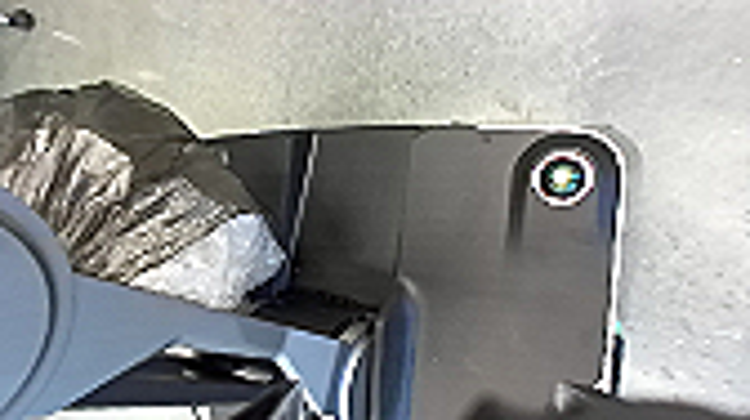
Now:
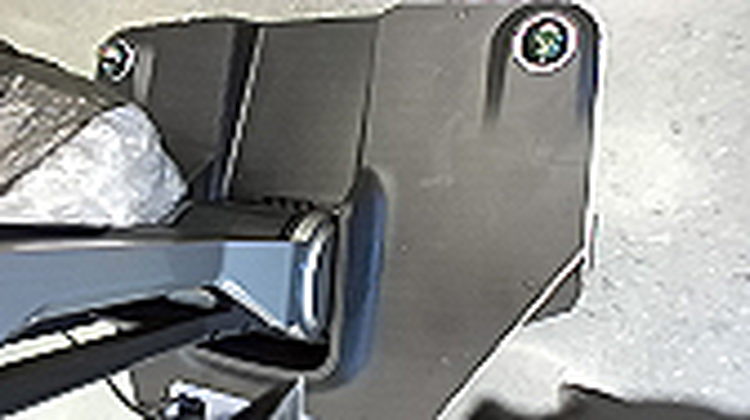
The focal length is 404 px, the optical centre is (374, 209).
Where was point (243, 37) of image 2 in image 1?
[299, 149]
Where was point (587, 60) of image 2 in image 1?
[605, 193]
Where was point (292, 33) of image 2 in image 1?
[342, 139]
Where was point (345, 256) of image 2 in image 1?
[379, 366]
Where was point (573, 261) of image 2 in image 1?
hidden
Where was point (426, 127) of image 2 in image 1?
[453, 246]
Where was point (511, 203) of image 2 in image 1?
[532, 326]
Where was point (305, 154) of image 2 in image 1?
[352, 254]
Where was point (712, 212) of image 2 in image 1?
out of view
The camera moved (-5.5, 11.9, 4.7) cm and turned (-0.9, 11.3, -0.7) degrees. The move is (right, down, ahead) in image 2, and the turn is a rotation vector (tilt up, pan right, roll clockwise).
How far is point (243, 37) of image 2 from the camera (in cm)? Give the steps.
In image 1: (299, 149)
Lens distortion: small
Corrected for the turn = (299, 149) rotated by (0.9, -11.3, 0.7) degrees = (213, 137)
Parallax in y = 137 - 37 = 100 px
Pixels from centre = 137 - 209 = -72 px
Depth = (focal length * move down - pixels from centre * move ahead) / parallax = (404 * 11.9 - (-72) * 4.7) / 100 = (4807.6 - (-338.4)) / 100 = 5146 / 100 = 51.5 cm
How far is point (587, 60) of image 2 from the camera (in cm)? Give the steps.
In image 1: (605, 193)
Lens distortion: small
Corrected for the turn = (605, 193) rotated by (0.9, -11.3, 0.7) degrees = (509, 190)
Parallax in y = 190 - 60 = 130 px
Pixels from centre = 190 - 209 = -19 px
Depth = (focal length * move down - pixels from centre * move ahead) / parallax = (404 * 11.9 - (-19) * 4.7) / 130 = (4807.6 - (-89.3)) / 130 = 4896.9 / 130 = 37.7 cm
